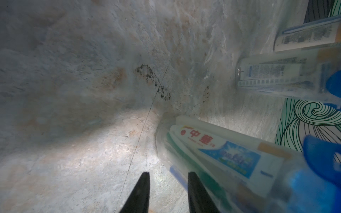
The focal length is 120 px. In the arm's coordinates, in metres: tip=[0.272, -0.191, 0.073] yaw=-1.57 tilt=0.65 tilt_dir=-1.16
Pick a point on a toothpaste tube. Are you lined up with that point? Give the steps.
Toothpaste tube: pixel (221, 153)
Spot straight below the gripper: (137, 141)
Error right in the image ≈ 0.042 m
Error up in the image ≈ 0.014 m (as if seen from straight overhead; perspective puts the point's pixel below the landing spot)
Image right, in the arm's axes = (cos(yaw), sin(yaw)) = (cos(-1.57), sin(-1.57)) = (0.001, -1.000)
Image up, in the arm's axes = (-sin(yaw), cos(yaw)) = (1.000, 0.001)
Move = error right * image right + error up * image up = 0.042 * (0.001, -1.000) + 0.014 * (1.000, 0.001) = (0.014, -0.042) m
Goal = tip + move = (0.272, -0.191) + (0.014, -0.042) = (0.286, -0.233) m
Length of the move = sqrt(0.014^2 + (-0.042)^2) = 0.044 m
Lined up (within 0.02 m)? 0.044 >= 0.02, so no
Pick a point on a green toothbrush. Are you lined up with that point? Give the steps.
Green toothbrush: pixel (175, 145)
Spot straight below the gripper: (137, 141)
Error right in the image ≈ 0.029 m
Error up in the image ≈ 0.003 m
Image right, in the arm's axes = (cos(yaw), sin(yaw)) = (cos(-1.57), sin(-1.57)) = (0.001, -1.000)
Image up, in the arm's axes = (-sin(yaw), cos(yaw)) = (1.000, 0.001)
Move = error right * image right + error up * image up = 0.029 * (0.001, -1.000) + 0.003 * (1.000, 0.001) = (0.003, -0.029) m
Goal = tip + move = (0.272, -0.191) + (0.003, -0.029) = (0.275, -0.220) m
Length of the move = sqrt(0.003^2 + (-0.029)^2) = 0.029 m
Lined up (within 0.02 m)? 0.029 >= 0.02, so no
